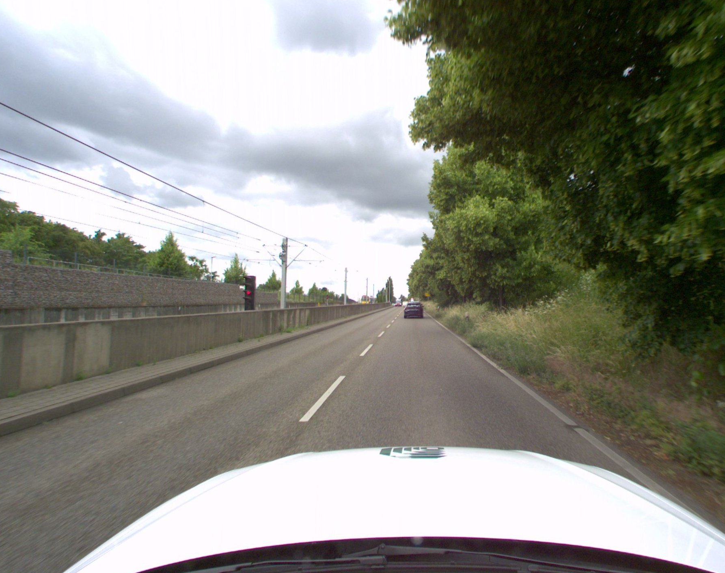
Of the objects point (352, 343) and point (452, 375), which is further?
point (352, 343)

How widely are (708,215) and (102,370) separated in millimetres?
9571

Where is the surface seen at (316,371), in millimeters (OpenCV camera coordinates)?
(-953, 1862, 8800)

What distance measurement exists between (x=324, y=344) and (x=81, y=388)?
8.39 meters

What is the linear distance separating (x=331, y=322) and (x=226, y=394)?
65.3ft

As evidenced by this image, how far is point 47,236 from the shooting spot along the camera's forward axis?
53034 millimetres

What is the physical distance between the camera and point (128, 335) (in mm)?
8718

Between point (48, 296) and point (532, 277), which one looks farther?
point (48, 296)

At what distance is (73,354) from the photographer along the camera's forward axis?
7.40 meters

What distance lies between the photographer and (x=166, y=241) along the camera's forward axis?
134 feet

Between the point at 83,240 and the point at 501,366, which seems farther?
the point at 83,240

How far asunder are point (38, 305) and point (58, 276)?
5.23ft

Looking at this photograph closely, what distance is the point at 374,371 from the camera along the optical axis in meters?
8.64

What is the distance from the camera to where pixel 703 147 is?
9.93 ft

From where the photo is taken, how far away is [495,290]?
19.6 m

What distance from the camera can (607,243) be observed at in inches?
179

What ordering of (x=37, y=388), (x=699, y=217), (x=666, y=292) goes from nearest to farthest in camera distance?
1. (x=699, y=217)
2. (x=666, y=292)
3. (x=37, y=388)

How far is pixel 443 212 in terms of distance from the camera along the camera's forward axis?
731 inches

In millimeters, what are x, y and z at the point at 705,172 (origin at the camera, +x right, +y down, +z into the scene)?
(2585, -843, 2698)

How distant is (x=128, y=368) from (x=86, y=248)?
58419 millimetres

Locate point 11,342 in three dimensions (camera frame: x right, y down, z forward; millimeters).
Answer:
(-5033, 818, 6341)

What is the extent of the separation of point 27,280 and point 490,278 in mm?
18782

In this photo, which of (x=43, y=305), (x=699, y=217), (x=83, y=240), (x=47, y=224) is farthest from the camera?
(x=83, y=240)
